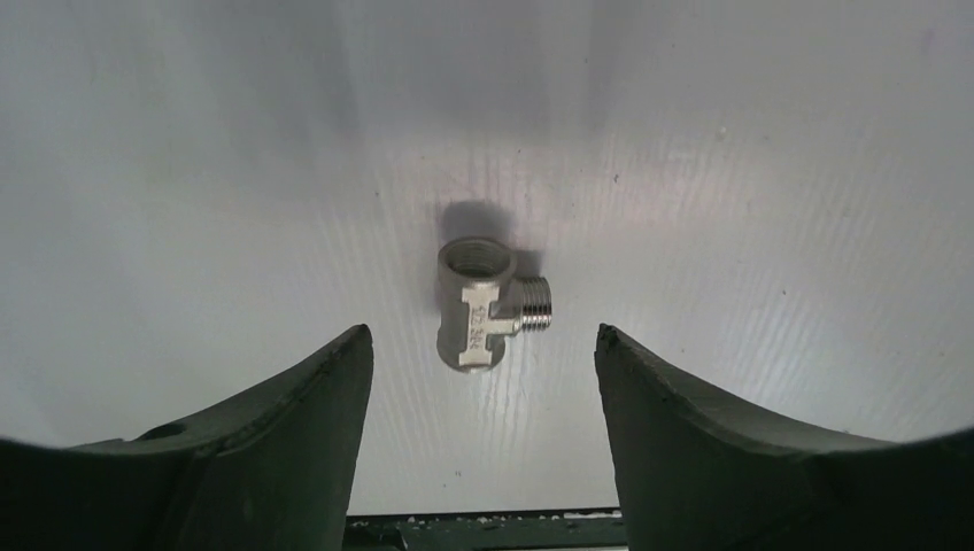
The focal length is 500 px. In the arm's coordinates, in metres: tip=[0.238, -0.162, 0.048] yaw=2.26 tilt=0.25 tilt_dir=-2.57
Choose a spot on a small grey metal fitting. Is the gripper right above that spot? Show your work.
Small grey metal fitting: at (495, 304)
Spot straight below the gripper: (483, 305)
Gap right in the image ≈ 0.004 m
Gap up in the image ≈ -0.002 m
Image right, in the arm's axes = (cos(yaw), sin(yaw)) = (cos(2.26), sin(2.26)) = (-0.636, 0.772)
Image up, in the arm's axes = (-sin(yaw), cos(yaw)) = (-0.772, -0.636)
Move = gap right × image right + gap up × image up = 0.004 × (-0.636, 0.772) + (-0.002) × (-0.772, -0.636) = (-0.001, 0.004) m
Target = tip + move = (0.238, -0.162) + (-0.001, 0.004) = (0.237, -0.158) m
Length of the move = √((-0.001)² + 0.004²) = 0.004 m
Lined up (within 0.02 m)? 0.004 < 0.02, so yes
